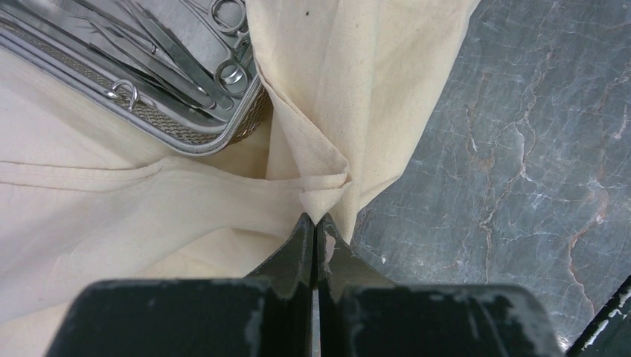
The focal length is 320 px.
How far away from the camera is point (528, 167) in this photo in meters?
0.238

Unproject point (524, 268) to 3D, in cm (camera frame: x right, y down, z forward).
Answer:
(15.8, 6.9, 24.7)

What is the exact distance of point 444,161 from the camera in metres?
0.243

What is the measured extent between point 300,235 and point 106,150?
219 mm

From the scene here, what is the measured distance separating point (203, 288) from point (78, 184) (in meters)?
0.279

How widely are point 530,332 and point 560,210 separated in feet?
0.866

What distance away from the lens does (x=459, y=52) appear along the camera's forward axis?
0.233 meters

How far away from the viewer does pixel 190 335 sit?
30 mm

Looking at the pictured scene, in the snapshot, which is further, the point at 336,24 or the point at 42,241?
the point at 42,241

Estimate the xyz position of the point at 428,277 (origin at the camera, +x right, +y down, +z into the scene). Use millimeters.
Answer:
(86, 78, 255)

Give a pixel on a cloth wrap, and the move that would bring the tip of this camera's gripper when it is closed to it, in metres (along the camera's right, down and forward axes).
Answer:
(112,209), offset (-0.154, 0.004, 0.090)

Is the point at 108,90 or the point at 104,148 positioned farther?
the point at 104,148

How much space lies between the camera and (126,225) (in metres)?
0.229

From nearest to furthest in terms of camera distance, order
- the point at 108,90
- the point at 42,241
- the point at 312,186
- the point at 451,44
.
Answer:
1. the point at 312,186
2. the point at 108,90
3. the point at 451,44
4. the point at 42,241

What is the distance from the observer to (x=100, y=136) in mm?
252

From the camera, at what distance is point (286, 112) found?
6.12 inches

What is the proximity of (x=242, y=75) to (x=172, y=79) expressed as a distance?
0.193 ft

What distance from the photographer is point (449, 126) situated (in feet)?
0.786
